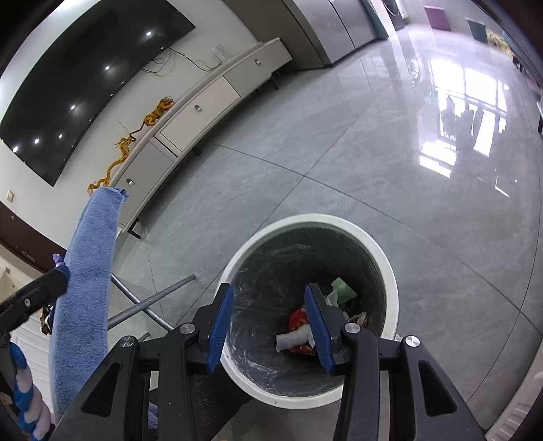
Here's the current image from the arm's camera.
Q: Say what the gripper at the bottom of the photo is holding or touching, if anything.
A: nothing
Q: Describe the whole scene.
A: A robot's open black gripper fingers reach over a white-rimmed bin with a dark liner and a few pieces of trash inside, standing on a shiny grey tiled floor. To the left, a blue cloth hangs near a metal frame, and part of another black gripper shows at the edge. Behind them are a low cabinet with a golden-orange ornament on top and a large dark TV on the white wall.
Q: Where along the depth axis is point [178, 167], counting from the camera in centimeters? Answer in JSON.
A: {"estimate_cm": 151.3}
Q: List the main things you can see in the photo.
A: lined bin with trash, wall-mounted TV, low cabinet, blue cloth, metal frame, tiled floor, grippers
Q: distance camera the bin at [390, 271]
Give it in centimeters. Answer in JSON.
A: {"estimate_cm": 19.0}
